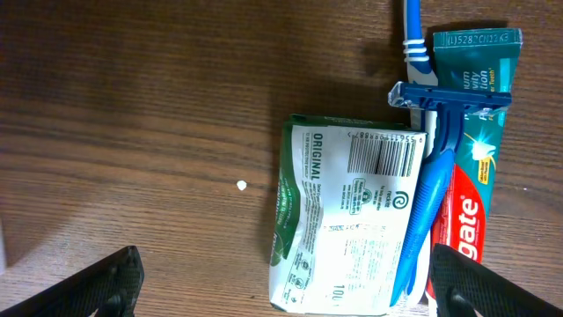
Question: the move, not forward, that aims the claw at the toothpaste tube seen at (476,53)?
Answer: 8.2cm right, 6.2cm up.

Question: How far ahead of the fingertips, in the direction they point, is the blue razor seen at (454,102)?
Answer: 3.6cm.

Question: Operator question: how far should I jog the arm left/right and up/down to center on the blue razor seen at (454,102)?
Answer: 6.7cm right, 4.5cm up.

Question: How far in front of the end effector tip, along its axis, is the toothpaste tube seen at (476,53)?
Answer: 5.5cm.

